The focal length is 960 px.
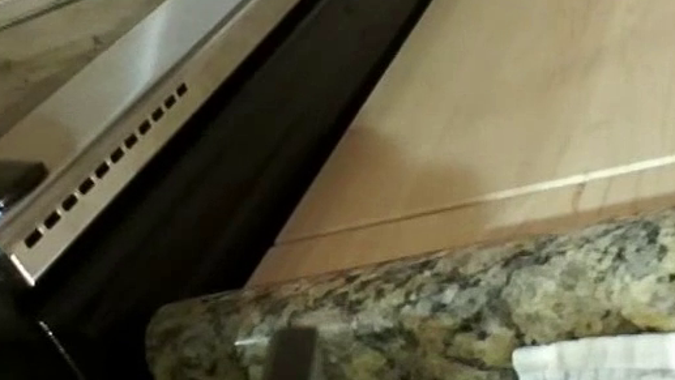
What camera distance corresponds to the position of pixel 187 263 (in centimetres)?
44.1

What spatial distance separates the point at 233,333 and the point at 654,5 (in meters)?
0.330

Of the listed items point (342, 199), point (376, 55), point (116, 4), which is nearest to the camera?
point (342, 199)

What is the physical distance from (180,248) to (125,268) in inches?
1.41

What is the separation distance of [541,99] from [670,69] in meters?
0.070

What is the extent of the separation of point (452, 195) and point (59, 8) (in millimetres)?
585

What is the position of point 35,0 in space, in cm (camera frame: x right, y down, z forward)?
(-30.4, -19.0, 101.9)

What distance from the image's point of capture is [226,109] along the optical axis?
1.658ft

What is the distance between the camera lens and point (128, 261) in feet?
1.350

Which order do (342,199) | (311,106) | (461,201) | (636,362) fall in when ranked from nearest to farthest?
(636,362)
(461,201)
(342,199)
(311,106)

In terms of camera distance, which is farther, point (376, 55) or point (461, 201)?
point (376, 55)

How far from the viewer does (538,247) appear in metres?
0.318

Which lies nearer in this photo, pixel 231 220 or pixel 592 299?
pixel 592 299

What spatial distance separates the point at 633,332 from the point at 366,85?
365 millimetres

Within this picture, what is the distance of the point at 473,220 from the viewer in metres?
0.430

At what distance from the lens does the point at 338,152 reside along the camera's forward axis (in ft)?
1.869

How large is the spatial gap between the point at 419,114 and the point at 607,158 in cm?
16.5

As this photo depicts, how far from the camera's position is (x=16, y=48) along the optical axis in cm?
82.7

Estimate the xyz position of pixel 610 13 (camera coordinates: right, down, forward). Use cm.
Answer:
(16.5, -10.6, 57.7)

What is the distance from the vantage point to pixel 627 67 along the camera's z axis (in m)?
0.499

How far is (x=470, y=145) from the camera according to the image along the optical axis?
0.501 meters

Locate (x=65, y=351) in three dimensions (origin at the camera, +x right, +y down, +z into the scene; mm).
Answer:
(-103, 62, 370)

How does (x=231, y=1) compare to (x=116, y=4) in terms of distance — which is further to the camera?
(x=116, y=4)
